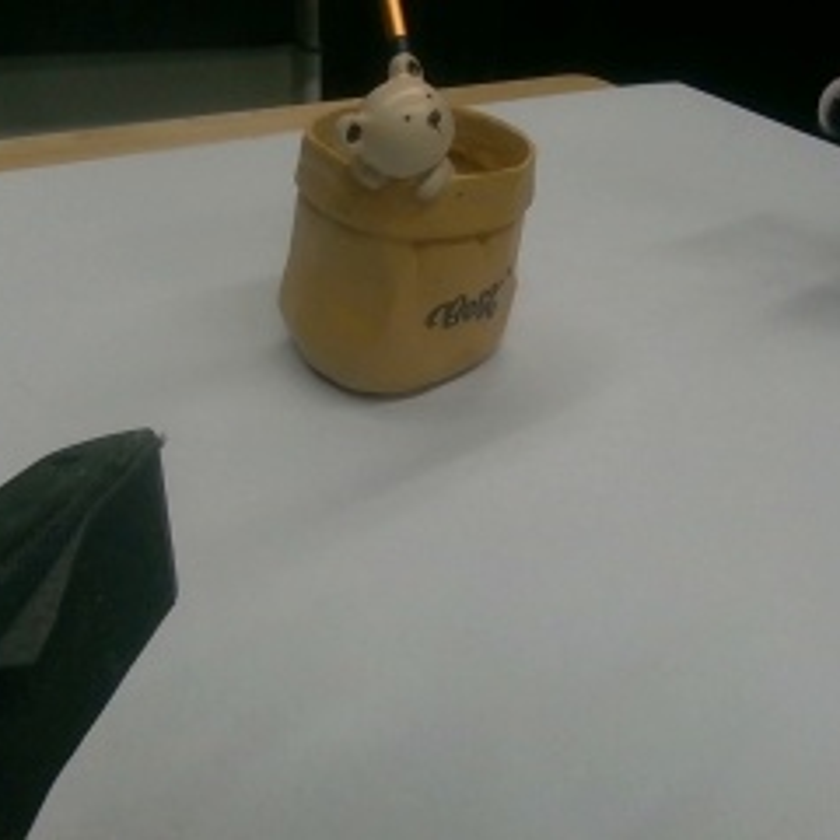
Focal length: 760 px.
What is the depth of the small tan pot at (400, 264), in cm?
25.1
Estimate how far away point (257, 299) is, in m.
0.303
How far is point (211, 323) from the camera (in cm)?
28.5
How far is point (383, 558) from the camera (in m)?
0.207
